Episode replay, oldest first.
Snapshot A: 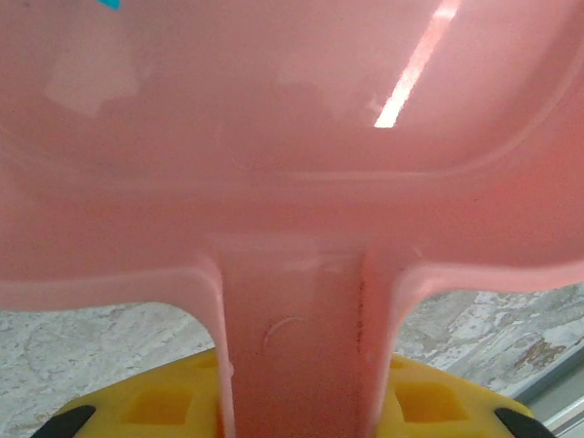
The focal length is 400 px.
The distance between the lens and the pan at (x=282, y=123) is 8.9 centimeters.
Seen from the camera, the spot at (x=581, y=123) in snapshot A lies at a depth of 9.2 centimeters.
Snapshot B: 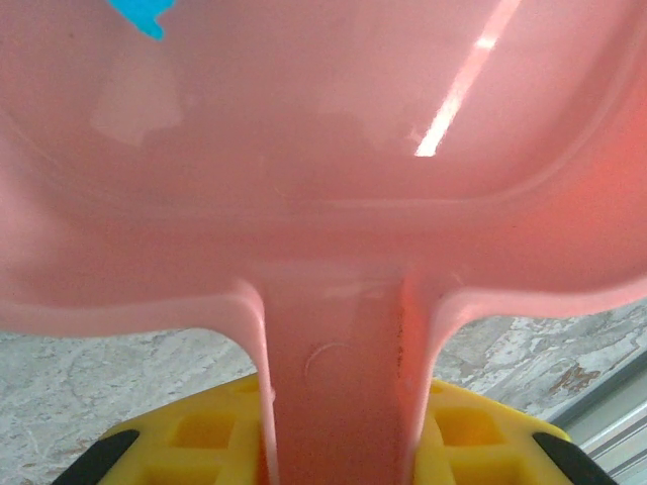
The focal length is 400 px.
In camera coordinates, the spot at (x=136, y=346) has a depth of 12.0 centimeters.
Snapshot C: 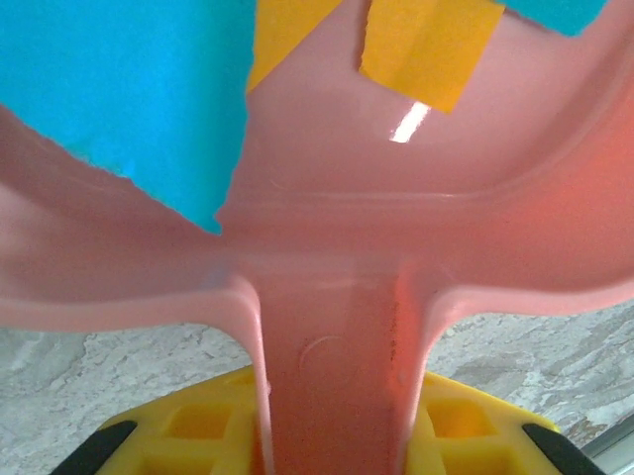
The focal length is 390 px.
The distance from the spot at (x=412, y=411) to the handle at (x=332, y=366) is 1.5 centimeters.
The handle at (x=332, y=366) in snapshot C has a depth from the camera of 6.3 centimeters.
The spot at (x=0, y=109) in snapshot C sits 6.9 centimeters from the camera.
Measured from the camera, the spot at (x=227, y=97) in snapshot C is 7.2 centimeters away.
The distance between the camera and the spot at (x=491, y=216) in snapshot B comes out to 8.2 centimeters.
